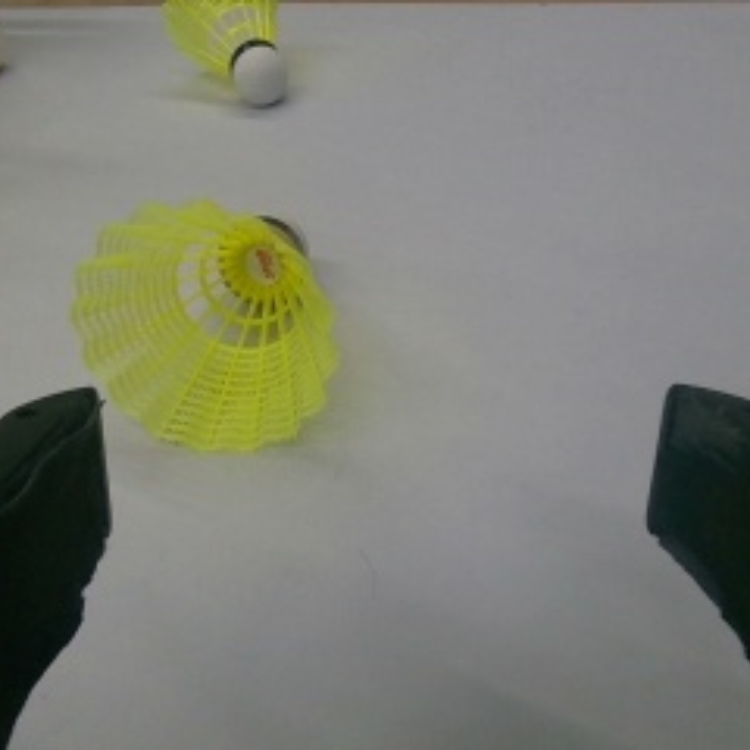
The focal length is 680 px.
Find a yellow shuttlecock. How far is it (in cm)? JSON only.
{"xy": [204, 317], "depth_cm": 19.9}
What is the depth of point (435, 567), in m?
0.14
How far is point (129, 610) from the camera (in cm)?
14.6
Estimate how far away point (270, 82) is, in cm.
32.8
